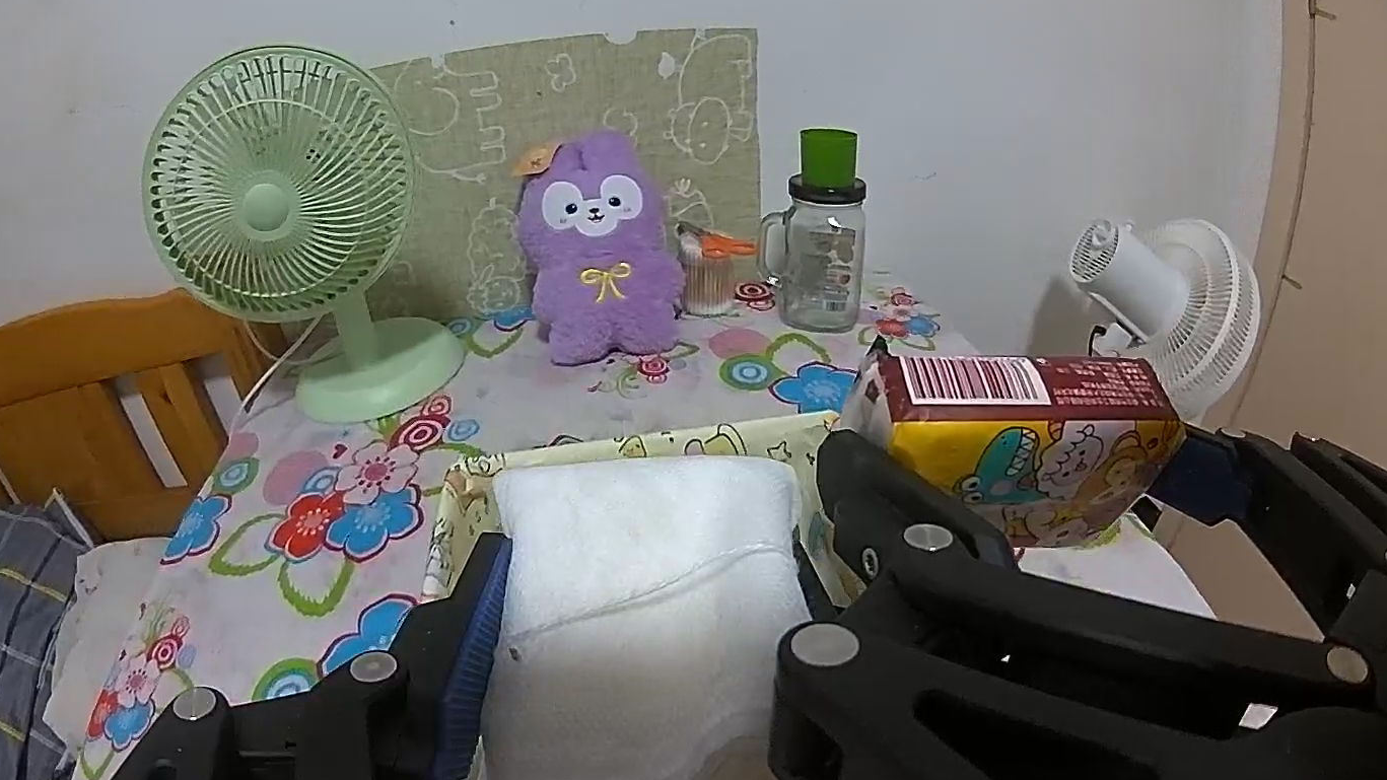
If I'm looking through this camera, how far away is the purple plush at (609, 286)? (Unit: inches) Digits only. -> 21.1
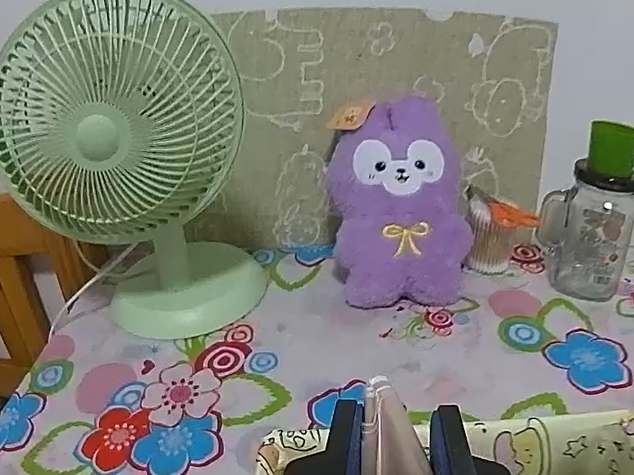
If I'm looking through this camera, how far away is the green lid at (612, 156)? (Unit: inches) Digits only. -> 17.7
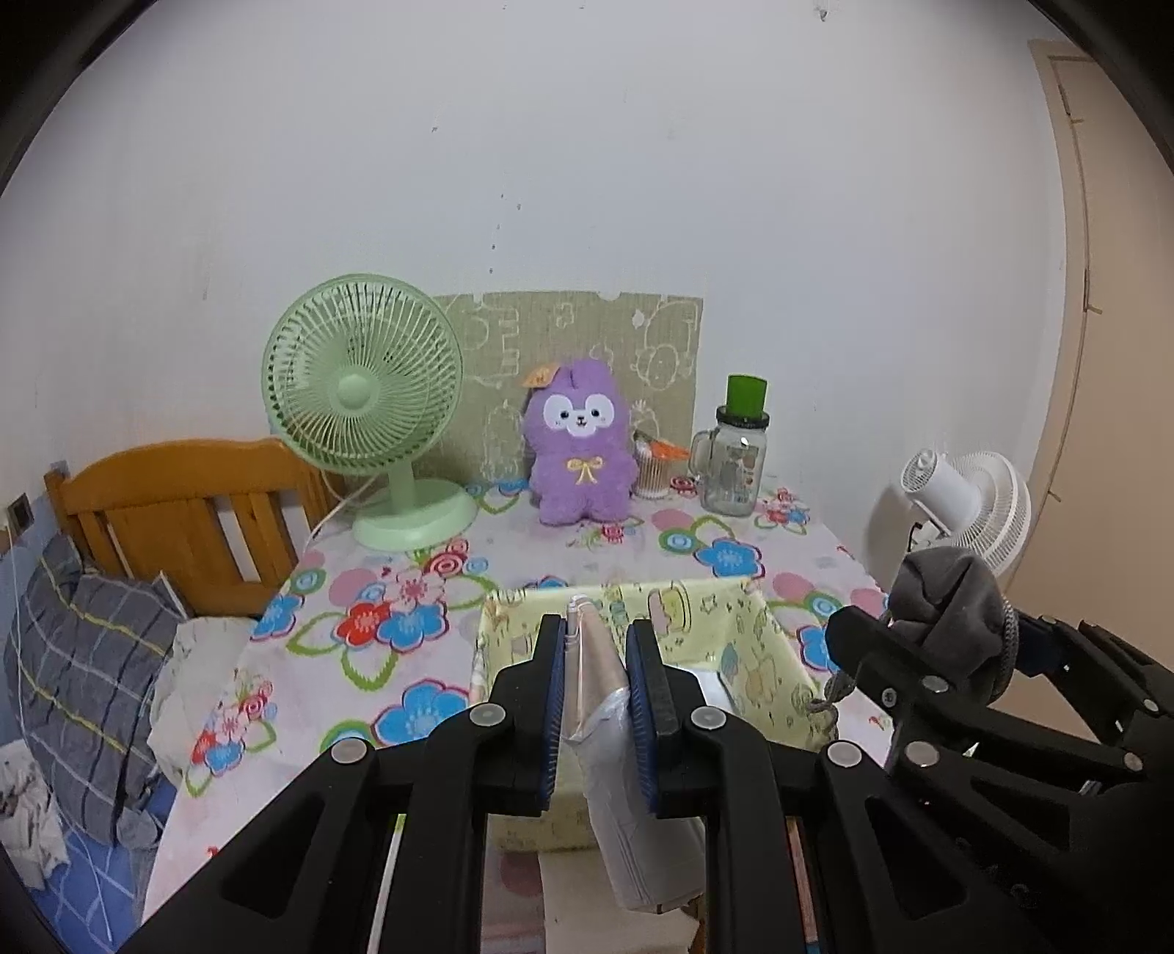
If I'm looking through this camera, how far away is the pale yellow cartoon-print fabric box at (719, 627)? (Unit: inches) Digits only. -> 13.1
